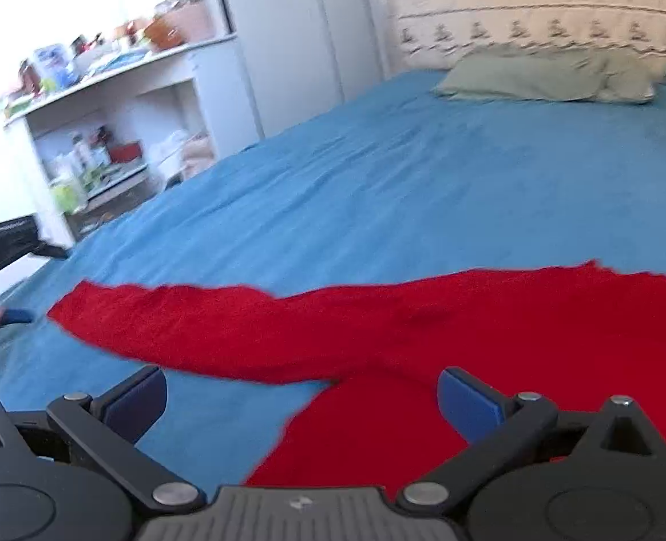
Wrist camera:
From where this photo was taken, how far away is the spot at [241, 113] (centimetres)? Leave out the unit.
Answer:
118.5
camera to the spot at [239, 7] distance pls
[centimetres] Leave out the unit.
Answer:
112.6
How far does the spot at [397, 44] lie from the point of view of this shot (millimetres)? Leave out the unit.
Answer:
1716
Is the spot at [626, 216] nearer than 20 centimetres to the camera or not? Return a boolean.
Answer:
False
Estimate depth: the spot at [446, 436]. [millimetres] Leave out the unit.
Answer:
266
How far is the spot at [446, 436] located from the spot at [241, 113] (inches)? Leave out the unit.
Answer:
44.7
